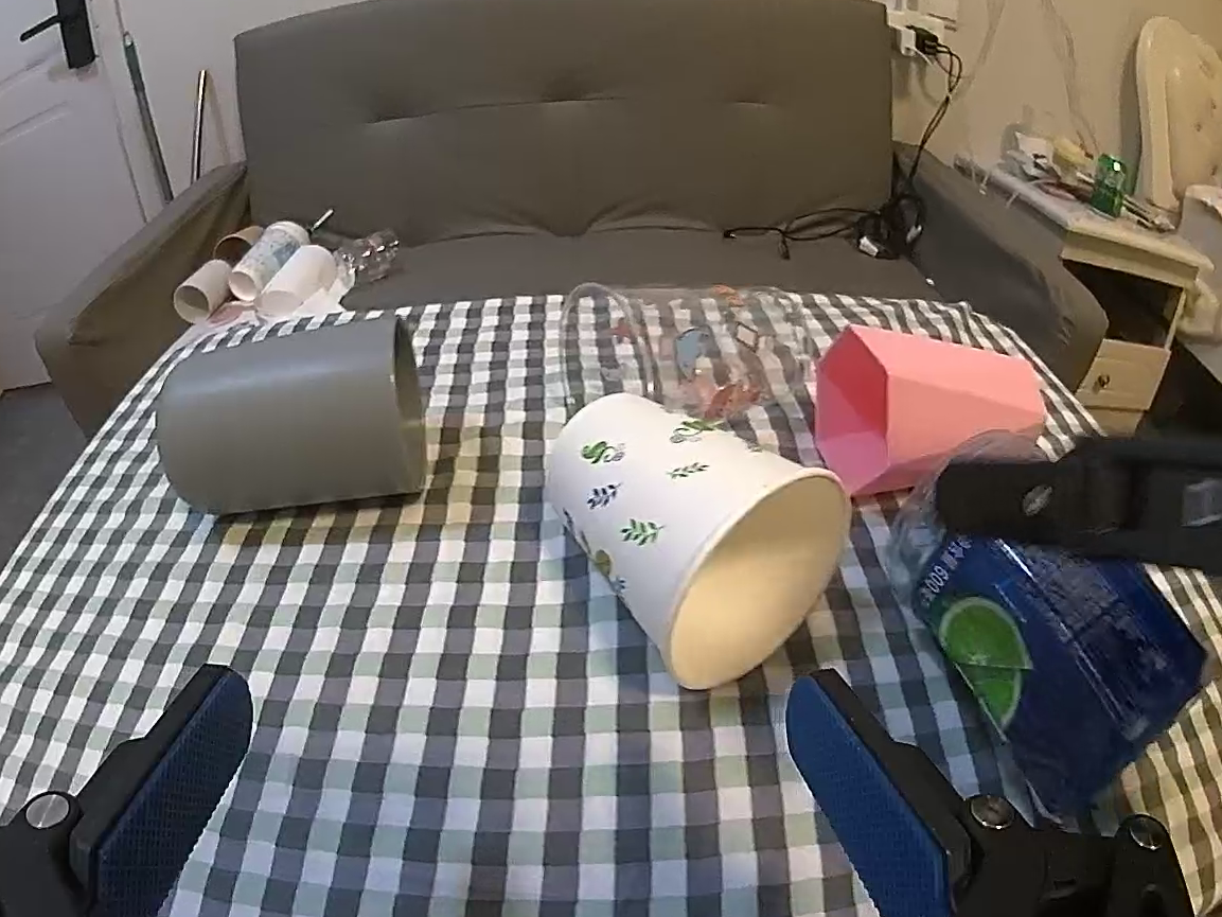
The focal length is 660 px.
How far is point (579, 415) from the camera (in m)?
0.214
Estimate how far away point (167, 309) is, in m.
0.879
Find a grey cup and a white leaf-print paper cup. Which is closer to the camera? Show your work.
Grey cup: pixel (308, 415), depth ≈ 22.5 cm
White leaf-print paper cup: pixel (714, 539), depth ≈ 15.0 cm
Depths: 15.0 < 22.5
Answer: white leaf-print paper cup
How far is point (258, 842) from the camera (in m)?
0.158
